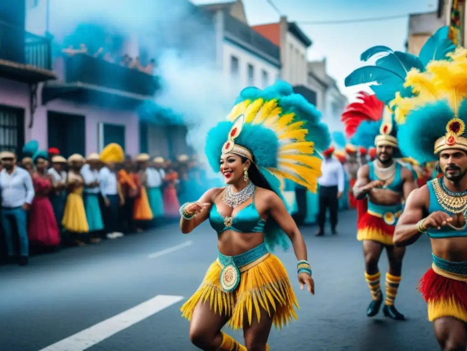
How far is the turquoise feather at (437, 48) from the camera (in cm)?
493.0
